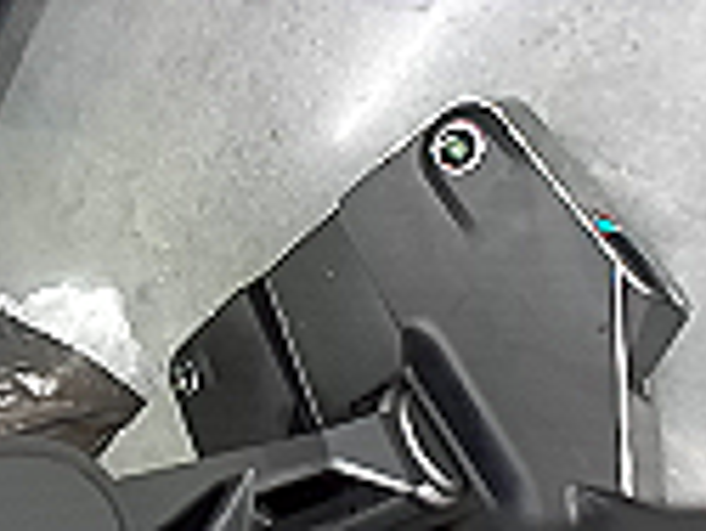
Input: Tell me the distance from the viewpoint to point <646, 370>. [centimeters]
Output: 52.0 cm
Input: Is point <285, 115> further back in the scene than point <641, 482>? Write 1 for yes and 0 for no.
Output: 1
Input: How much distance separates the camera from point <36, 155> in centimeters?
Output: 150.1 cm
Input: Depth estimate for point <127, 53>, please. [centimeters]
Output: 124.9 cm
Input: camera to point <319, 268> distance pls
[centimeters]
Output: 72.2 cm
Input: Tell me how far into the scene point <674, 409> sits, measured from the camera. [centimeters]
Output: 70.2 cm
